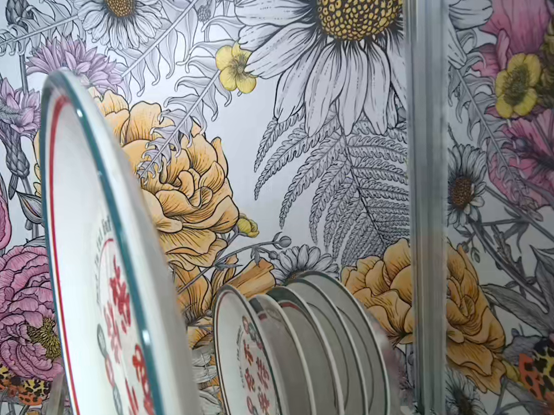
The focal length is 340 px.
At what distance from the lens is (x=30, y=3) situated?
45.9 cm

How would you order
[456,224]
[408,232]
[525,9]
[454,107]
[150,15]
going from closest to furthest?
[525,9], [150,15], [454,107], [456,224], [408,232]

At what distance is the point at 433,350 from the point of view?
0.69 metres

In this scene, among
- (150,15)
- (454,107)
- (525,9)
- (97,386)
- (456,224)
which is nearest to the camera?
(97,386)

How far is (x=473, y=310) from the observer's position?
1.887ft

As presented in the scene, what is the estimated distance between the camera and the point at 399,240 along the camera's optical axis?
64.9 centimetres

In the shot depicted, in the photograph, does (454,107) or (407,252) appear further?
(407,252)

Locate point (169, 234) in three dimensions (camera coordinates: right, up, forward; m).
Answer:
(-0.193, -0.046, 0.574)

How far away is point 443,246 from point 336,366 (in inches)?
15.72

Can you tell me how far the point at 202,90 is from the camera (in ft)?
1.74

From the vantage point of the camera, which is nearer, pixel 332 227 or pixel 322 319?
pixel 322 319

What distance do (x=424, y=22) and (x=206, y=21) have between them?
29.5 cm

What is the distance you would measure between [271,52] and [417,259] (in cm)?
40.4

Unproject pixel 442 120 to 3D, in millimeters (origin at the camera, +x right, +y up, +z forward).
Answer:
(223, 110, 565)

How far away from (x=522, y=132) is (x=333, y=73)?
24.0cm

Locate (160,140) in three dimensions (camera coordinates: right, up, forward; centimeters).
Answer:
(-19.2, 10.2, 53.6)

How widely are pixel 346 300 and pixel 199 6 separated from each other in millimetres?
433

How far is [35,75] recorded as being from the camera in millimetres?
478

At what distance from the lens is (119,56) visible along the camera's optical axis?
0.50m

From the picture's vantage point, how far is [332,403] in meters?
0.29

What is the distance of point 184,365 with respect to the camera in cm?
5.9

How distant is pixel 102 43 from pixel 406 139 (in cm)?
48.9

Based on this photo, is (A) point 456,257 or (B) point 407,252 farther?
(B) point 407,252
